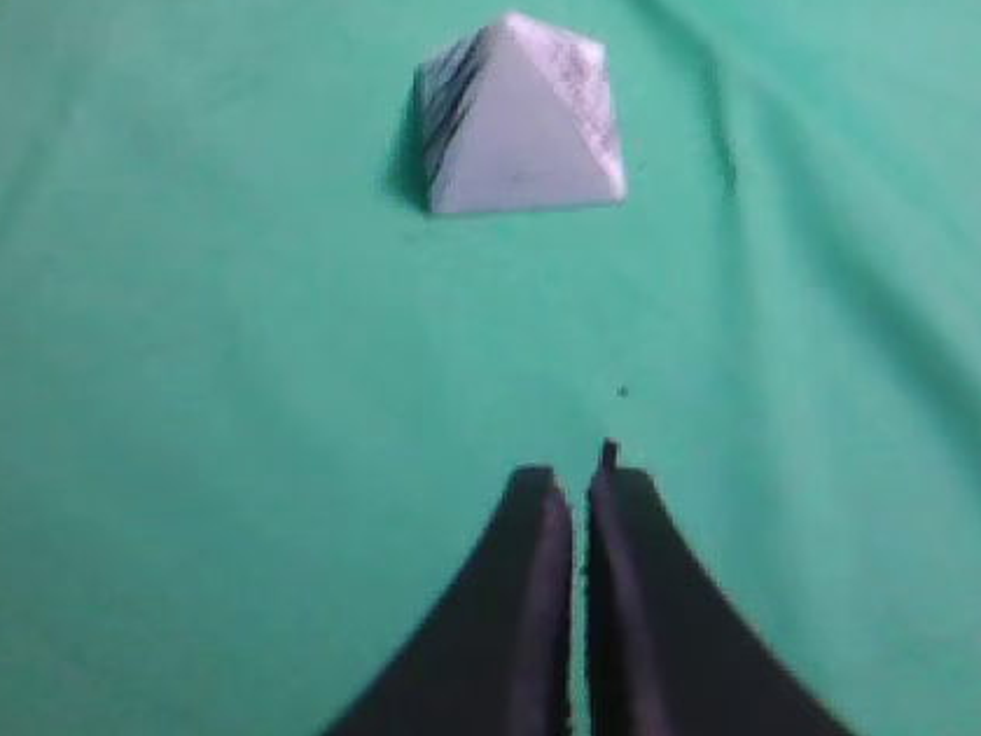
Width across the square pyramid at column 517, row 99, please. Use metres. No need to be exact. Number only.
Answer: 0.06
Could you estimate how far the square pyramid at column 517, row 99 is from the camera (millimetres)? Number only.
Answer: 323
